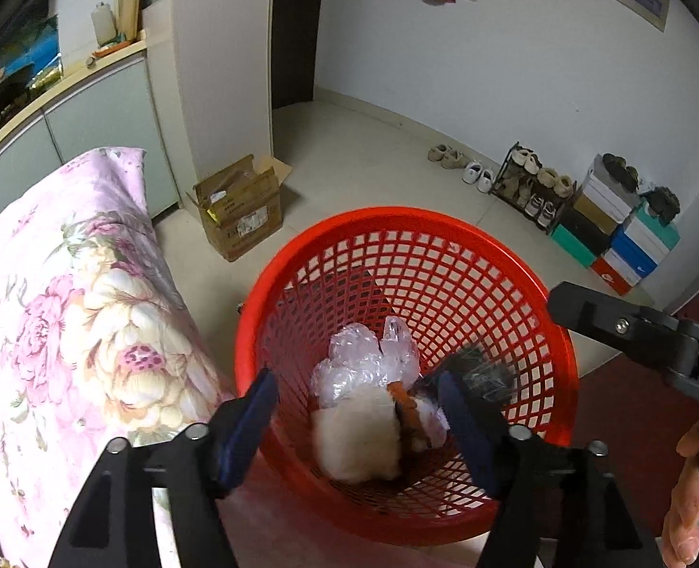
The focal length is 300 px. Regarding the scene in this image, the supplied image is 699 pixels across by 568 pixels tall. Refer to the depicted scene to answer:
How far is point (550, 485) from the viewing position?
4.9cm

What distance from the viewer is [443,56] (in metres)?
1.250

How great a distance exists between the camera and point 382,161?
1.455m

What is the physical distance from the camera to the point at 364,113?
72.39 inches

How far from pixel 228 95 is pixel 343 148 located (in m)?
0.877

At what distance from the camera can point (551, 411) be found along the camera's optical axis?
0.465 feet

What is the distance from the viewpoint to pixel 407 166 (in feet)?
4.773

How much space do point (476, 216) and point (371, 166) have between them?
0.576 metres

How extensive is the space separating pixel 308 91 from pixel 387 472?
2.382 m

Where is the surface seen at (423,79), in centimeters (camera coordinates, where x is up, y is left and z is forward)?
(124.4, -43.6, 143.4)

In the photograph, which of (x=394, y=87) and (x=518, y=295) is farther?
(x=394, y=87)

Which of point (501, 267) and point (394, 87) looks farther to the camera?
point (394, 87)

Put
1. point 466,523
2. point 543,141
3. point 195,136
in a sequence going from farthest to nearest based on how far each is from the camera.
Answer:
point 543,141
point 195,136
point 466,523

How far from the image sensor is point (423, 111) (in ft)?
5.252

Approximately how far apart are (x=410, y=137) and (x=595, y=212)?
3.875ft

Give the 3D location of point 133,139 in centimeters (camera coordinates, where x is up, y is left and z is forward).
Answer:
(52.4, 76.0, 73.7)

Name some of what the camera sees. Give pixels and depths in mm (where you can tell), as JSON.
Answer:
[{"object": "pink floral quilt", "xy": [70, 318]}, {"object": "open cardboard box", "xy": [242, 213], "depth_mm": 893}, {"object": "red mesh basket", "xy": [404, 222]}, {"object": "orange scrap", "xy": [402, 404], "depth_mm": 198}, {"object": "shoe rack", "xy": [534, 189], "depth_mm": 1237}]

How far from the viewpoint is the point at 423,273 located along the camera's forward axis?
9.74 inches
